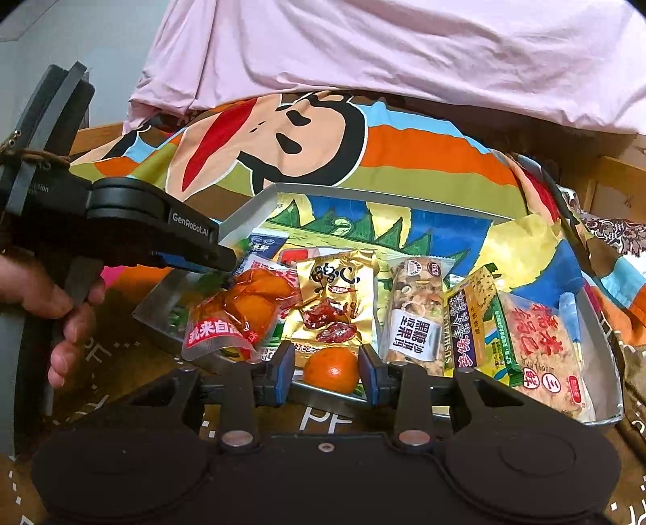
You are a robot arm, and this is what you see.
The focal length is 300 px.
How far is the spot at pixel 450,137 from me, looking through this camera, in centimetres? Along the camera's viewing axis, the spot at pixel 450,137 is 41.1 centimetres out.
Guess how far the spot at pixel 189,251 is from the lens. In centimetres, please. The range from the camera to the spot at pixel 189,251 is 16.8 centimetres.
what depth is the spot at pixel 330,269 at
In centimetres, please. From the viewpoint of this photo, the spot at pixel 330,269 is 22.9 centimetres away.
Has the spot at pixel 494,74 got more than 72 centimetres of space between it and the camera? no
